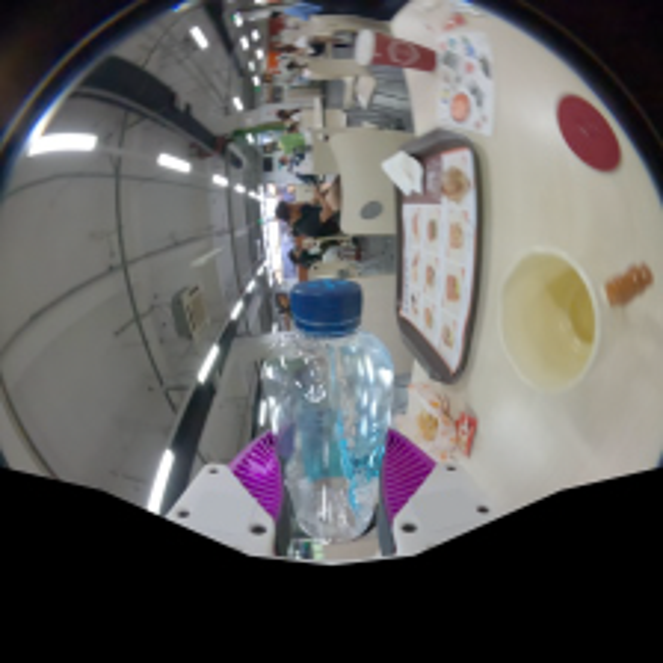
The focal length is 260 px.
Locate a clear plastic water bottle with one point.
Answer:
(327, 415)

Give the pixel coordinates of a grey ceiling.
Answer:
[134,297]

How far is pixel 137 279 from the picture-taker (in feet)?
10.189

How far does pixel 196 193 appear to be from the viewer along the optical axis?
4.777 metres

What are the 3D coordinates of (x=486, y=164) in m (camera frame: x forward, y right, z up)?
(0.233, 0.198, 0.213)

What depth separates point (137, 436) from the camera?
8.645ft

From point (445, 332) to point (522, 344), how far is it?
0.274m

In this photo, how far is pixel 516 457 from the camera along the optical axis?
9.35 inches

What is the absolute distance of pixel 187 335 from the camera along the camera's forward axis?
3.856 metres

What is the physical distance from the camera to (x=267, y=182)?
654.1 centimetres

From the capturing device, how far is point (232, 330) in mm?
5708

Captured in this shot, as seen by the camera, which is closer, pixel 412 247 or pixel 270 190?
pixel 412 247

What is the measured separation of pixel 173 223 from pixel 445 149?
5267mm

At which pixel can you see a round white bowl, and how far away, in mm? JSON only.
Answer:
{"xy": [552, 315], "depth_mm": 153}

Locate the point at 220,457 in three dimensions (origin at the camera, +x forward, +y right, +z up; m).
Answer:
(4.698, -2.424, -2.740)

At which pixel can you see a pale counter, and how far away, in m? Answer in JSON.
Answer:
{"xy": [519, 208], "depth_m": 0.207}

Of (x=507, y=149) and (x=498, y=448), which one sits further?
(x=498, y=448)

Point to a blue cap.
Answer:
[327,300]

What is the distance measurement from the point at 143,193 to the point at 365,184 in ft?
14.123

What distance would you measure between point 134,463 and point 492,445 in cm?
387.4

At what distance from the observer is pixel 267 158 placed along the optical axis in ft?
20.294
